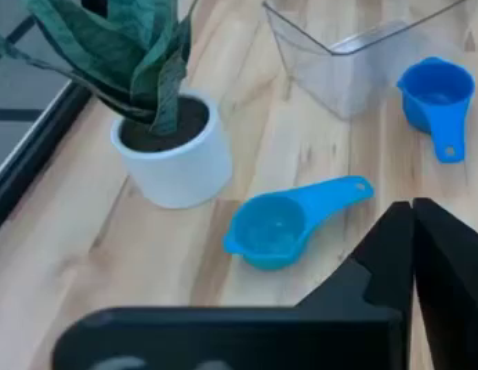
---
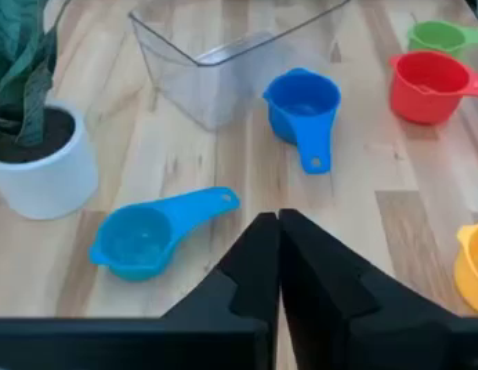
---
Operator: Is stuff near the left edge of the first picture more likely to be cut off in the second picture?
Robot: yes
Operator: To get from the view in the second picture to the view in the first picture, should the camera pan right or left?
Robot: left
